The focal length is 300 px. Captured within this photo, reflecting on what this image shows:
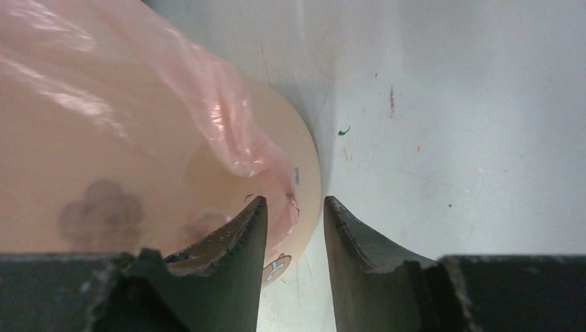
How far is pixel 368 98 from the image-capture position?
231 mm

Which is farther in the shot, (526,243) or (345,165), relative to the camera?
(345,165)

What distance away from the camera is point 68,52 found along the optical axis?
0.114 metres

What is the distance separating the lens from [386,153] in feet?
0.734

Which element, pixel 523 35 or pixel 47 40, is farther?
pixel 523 35

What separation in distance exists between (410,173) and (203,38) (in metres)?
0.300

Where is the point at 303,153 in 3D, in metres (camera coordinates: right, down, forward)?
(0.006, -0.010, 0.243)

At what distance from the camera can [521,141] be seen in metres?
0.171

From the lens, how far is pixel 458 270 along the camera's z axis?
0.033m

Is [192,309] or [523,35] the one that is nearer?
[192,309]

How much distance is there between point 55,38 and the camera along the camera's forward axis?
0.111m

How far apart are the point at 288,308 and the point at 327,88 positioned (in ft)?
0.703

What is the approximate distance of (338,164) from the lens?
251 mm

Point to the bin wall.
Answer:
[304,172]

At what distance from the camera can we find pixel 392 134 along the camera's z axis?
8.69 inches

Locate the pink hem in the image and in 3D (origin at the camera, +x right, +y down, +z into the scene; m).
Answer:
(239, 149), at (-0.028, -0.009, 0.150)

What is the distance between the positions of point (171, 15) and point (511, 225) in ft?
1.499

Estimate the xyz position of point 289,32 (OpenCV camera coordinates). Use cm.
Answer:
(-0.5, -12.5, 27.9)

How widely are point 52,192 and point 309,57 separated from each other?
0.708 feet
